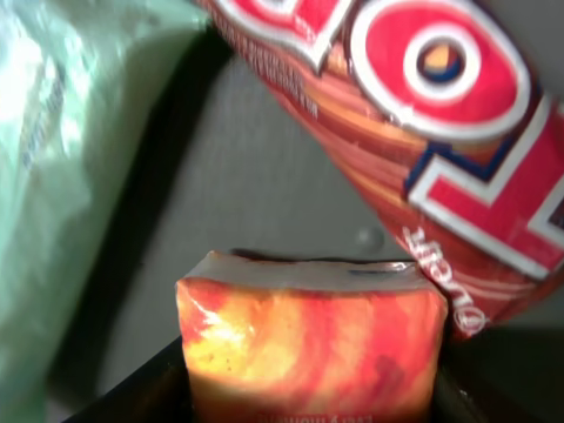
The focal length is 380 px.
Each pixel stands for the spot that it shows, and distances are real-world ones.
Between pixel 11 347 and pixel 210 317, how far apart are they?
57mm

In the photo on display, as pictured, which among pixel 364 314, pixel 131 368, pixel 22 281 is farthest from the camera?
pixel 131 368

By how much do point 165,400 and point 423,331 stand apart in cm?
4.8

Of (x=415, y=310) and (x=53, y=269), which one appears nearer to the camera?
(x=415, y=310)

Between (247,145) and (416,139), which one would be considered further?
(247,145)

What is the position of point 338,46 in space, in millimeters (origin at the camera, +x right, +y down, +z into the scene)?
(11, -31, 71)

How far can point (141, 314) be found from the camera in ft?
0.36

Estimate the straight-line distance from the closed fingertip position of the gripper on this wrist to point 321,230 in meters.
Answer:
0.03

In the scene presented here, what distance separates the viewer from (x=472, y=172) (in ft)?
0.22

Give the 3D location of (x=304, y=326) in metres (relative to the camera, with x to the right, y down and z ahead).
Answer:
(0.004, 0.020, 0.067)

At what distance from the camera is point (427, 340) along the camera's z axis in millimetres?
68

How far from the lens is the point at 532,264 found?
7.0 cm

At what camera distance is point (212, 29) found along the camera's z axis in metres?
0.09

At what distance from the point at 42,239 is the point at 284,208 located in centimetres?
5.5

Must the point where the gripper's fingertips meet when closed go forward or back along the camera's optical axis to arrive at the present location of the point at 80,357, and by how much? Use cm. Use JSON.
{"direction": "forward", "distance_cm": 2.0}

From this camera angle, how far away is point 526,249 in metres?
0.07

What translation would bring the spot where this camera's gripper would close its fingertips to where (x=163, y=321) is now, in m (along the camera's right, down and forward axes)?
(-0.037, -0.003, 0.013)

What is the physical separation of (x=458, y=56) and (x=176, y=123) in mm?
66

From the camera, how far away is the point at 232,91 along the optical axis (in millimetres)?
94

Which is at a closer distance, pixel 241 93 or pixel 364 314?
pixel 364 314

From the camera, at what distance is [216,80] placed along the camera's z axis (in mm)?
94

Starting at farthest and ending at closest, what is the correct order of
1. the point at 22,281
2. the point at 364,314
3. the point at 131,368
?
the point at 131,368 → the point at 22,281 → the point at 364,314

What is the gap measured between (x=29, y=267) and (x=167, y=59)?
0.06 meters

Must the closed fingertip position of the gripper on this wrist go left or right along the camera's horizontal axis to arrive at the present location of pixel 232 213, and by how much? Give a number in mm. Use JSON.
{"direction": "left", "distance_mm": 17}

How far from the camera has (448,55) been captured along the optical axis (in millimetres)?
68

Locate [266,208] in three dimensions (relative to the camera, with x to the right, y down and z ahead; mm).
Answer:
(-4, -1, 97)
